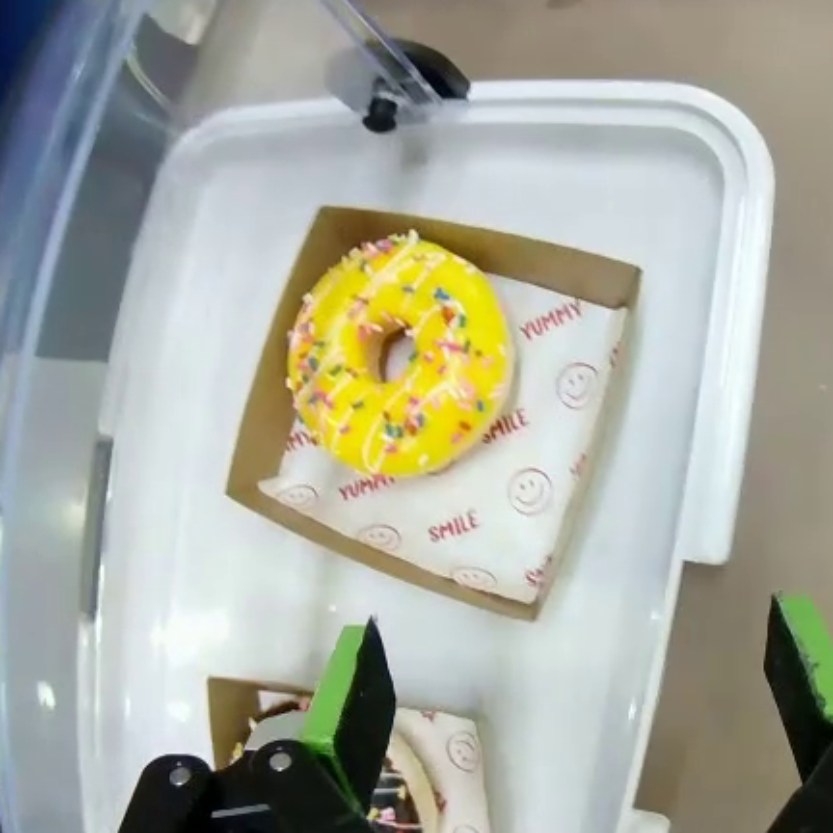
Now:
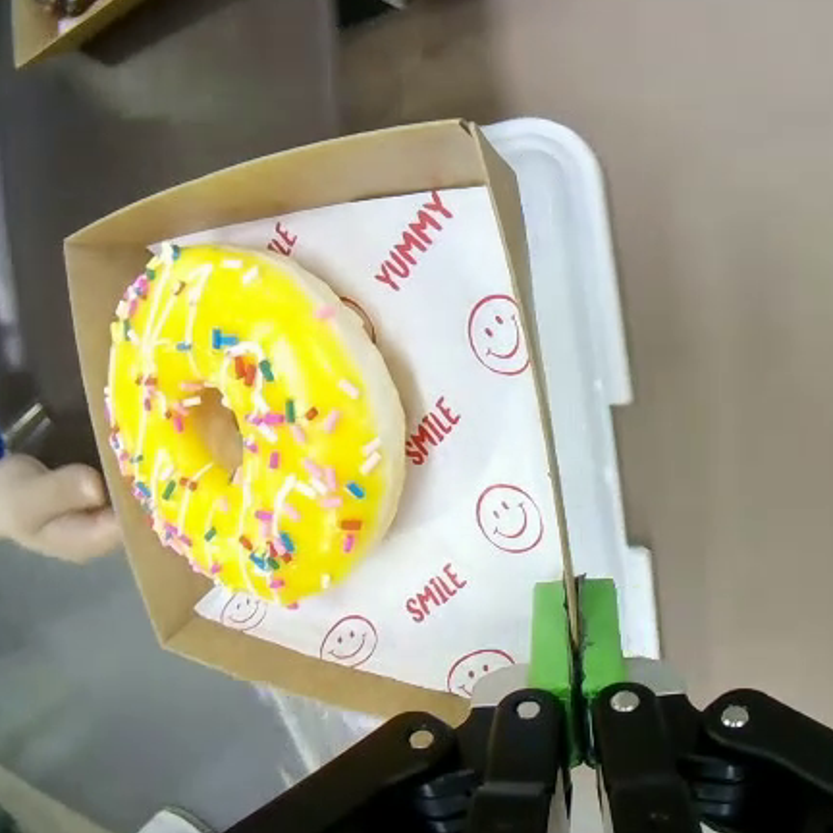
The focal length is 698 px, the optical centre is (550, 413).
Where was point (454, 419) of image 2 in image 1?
moved
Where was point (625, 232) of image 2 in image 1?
[777, 296]
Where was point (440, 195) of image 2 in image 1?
moved
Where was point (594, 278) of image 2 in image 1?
[725, 339]
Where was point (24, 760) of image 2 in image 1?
out of view
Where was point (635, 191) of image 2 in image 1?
[805, 241]
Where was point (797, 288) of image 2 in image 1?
out of view
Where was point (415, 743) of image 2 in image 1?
on the gripper
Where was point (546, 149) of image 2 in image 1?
[696, 131]
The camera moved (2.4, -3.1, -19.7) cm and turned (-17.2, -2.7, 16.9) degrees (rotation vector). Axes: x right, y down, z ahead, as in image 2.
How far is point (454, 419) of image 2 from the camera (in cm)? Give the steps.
Same point in image 1: it moved, so can't triangulate
Estimated depth ≈ 15.9 cm
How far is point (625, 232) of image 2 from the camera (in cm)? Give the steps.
Same point in image 1: (777, 296)
Lens distortion: too large to triangulate
Estimated depth ≈ 42.5 cm
